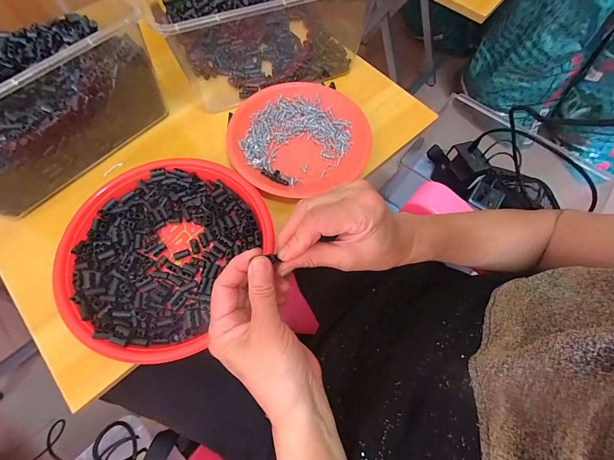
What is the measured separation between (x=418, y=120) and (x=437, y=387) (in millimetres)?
389

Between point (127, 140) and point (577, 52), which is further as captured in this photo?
point (577, 52)

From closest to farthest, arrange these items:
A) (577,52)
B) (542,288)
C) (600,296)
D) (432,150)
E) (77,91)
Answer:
(600,296) < (542,288) < (77,91) < (432,150) < (577,52)

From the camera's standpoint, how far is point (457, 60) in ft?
3.50

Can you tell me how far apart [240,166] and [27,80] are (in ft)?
0.70

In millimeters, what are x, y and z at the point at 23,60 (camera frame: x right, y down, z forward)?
(-375, -224, 388)

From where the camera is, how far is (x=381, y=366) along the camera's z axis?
283 millimetres

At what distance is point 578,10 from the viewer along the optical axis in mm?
670

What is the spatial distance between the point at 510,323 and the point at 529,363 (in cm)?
4.4

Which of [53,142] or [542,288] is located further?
[53,142]

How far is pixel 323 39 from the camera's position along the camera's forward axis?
504 mm

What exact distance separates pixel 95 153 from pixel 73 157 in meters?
0.03

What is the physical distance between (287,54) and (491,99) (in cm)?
73.2

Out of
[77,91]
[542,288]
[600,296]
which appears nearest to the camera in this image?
[600,296]

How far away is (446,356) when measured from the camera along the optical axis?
253 mm

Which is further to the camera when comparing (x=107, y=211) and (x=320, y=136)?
(x=320, y=136)

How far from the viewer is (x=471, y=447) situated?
19.3 cm

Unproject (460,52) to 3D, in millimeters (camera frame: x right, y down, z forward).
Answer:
(601, -695, 1145)

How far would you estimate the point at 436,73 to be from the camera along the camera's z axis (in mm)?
1085

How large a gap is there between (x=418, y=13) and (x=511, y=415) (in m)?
1.24

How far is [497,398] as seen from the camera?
0.665 feet

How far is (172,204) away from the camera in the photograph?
0.38 meters

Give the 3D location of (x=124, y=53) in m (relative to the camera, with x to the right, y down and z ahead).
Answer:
(-0.218, -0.211, 0.350)
